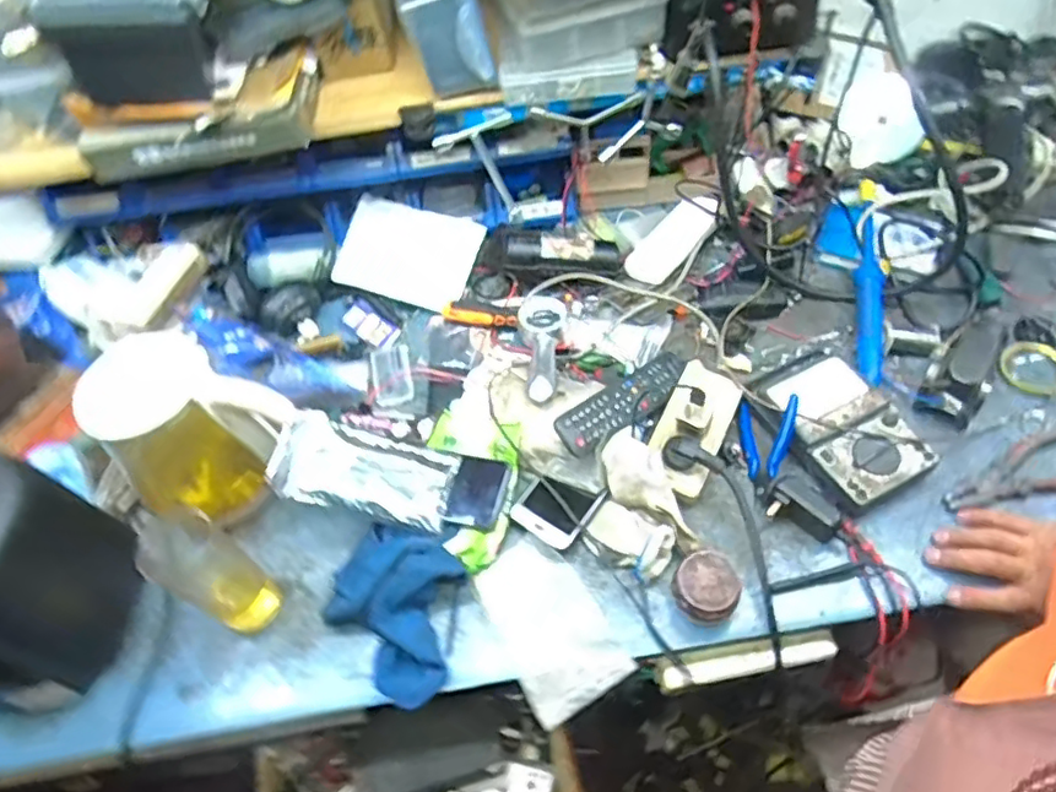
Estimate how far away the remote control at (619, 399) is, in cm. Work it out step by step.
Edges: (561, 443), (685, 365)
Physical size across the view ≈ 16.5 cm
Size in pixels = √((685 - 561)² + (443 - 365)²) = 146 px
Focal length ≈ 700 px
Depth = focal length × physical size / size in pixels = 700 × 16.5 / 146 = 79.1 cm
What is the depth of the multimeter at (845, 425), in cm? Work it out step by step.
Edges: (784, 368), (887, 498)
Physical size across the view ≈ 18.3 cm
Size in pixels = √((887 - 784)² + (498 - 368)²) = 166 px
Depth = focal length × physical size / size in pixels = 700 × 18.3 / 166 = 77.2 cm
